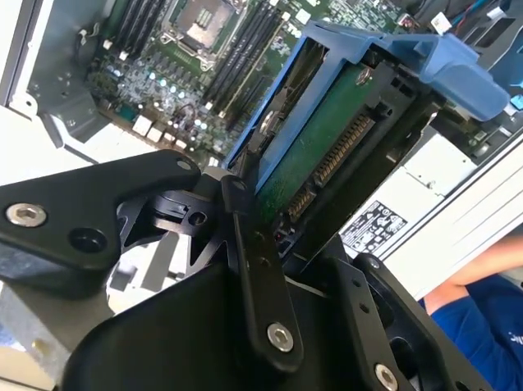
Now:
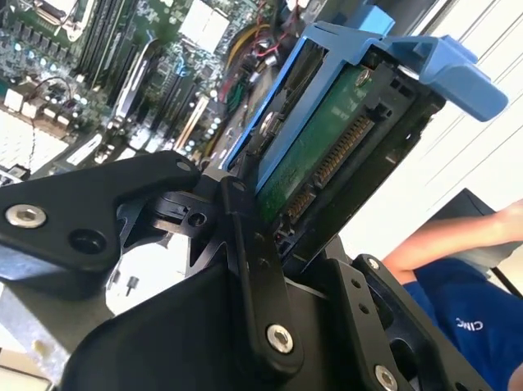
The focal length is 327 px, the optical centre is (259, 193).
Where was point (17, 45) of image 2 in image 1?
[152, 74]
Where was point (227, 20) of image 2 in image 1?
hidden
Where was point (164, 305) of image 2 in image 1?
on the gripper
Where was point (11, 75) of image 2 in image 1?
[137, 101]
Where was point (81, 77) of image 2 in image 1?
[210, 104]
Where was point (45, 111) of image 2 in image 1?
[165, 134]
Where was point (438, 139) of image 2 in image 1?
[519, 165]
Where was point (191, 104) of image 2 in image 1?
hidden
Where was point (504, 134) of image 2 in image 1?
out of view
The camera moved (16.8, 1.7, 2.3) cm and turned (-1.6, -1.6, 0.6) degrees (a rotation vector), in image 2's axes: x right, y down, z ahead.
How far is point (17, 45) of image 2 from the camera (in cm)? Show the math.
Same point in image 1: (152, 74)
Lens distortion: small
With the camera's turn undone = (152, 74) rotated by (1.6, 1.6, -0.6) degrees = (160, 66)
Disparity in x = 160 − 17 = 143 px
Pixels from centre = 160 − 259 = -99 px
Depth = (focal length × move right − pixels from centre × move ahead) ÷ disparity = (327 × 16.8 − (-99) × 2.3) ÷ 143 = (5493.6 − (-227.7)) ÷ 143 = 5721.3 ÷ 143 = 40.0 cm
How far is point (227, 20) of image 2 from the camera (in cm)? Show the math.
Same point in image 1: hidden, so can't triangulate
Depth ≈ 37.9 cm
